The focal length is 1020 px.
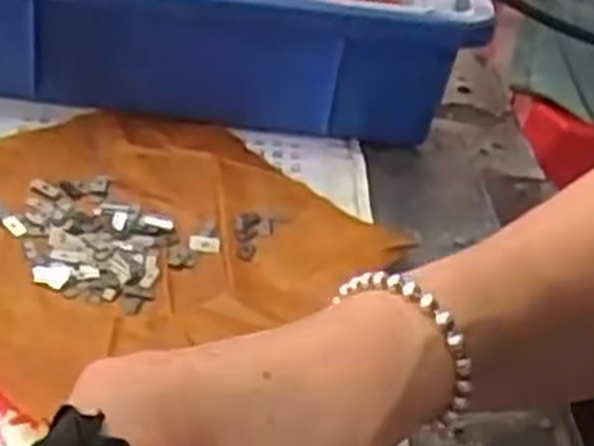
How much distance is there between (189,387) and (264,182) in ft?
0.80

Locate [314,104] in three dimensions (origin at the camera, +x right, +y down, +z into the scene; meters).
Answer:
(0.008, -0.059, 0.526)

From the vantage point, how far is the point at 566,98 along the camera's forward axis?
0.99 metres

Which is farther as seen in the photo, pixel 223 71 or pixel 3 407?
pixel 223 71

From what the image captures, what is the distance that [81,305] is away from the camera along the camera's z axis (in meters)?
0.39

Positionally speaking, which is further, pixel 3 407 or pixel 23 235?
pixel 23 235

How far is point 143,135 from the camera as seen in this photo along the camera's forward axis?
50.8cm

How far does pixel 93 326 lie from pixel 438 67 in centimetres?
22.6

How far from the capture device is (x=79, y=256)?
418 millimetres

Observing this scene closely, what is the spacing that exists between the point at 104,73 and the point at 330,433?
0.30 metres

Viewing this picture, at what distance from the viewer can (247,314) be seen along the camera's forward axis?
1.302ft

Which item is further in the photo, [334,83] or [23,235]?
[334,83]

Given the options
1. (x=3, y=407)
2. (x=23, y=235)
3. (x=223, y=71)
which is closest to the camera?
(x=3, y=407)

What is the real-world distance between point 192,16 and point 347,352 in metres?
0.25

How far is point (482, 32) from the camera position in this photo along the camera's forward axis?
49.1 cm

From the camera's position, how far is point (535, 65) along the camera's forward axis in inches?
38.48

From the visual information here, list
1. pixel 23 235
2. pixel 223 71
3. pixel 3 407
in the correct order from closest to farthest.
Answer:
pixel 3 407 < pixel 23 235 < pixel 223 71

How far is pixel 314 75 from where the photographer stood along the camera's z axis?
51.1 centimetres

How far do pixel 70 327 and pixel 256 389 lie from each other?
14.5cm

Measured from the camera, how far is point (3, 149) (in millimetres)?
482

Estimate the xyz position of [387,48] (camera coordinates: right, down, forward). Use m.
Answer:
(0.041, -0.082, 0.497)

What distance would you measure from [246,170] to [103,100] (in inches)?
3.67

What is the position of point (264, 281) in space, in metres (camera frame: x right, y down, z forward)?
(-0.014, 0.024, 0.422)
